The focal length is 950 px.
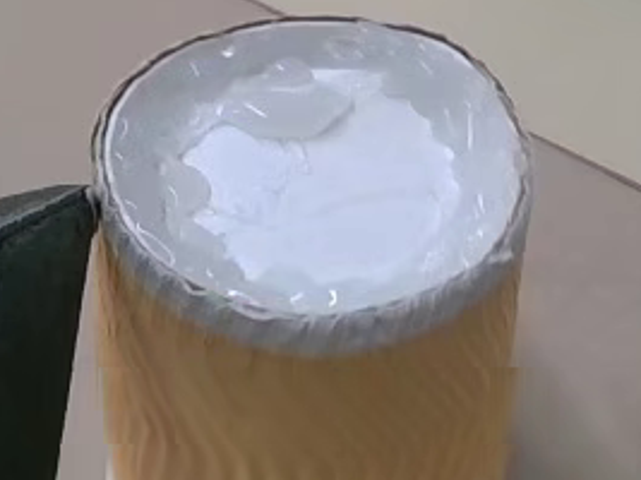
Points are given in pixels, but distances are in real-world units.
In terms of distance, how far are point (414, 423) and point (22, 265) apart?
0.177 ft

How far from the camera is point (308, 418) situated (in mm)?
106

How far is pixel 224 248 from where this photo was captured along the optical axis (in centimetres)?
10.1

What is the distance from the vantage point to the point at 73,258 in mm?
97

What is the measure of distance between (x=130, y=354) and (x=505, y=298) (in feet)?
0.151

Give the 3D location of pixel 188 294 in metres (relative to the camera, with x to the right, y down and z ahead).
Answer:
(-0.014, 0.005, 0.099)

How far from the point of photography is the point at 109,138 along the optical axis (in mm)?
107

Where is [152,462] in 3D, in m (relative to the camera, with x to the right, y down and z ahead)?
(-0.020, 0.026, 0.116)

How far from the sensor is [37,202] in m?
0.094

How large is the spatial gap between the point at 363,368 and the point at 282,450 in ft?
0.041

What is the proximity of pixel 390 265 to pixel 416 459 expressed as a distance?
0.085ft

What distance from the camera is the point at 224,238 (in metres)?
0.102

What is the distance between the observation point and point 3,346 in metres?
0.073

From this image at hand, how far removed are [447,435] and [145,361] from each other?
3.9cm

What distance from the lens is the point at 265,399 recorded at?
0.341 ft

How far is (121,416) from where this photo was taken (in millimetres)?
120

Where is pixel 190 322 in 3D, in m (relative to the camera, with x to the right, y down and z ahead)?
(-0.014, 0.008, 0.100)
